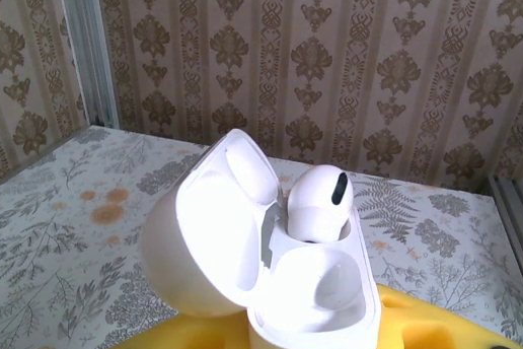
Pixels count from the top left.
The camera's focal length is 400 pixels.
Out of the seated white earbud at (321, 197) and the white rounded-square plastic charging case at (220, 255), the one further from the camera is the seated white earbud.
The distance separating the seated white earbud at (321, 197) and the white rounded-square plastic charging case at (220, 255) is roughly three centimetres.
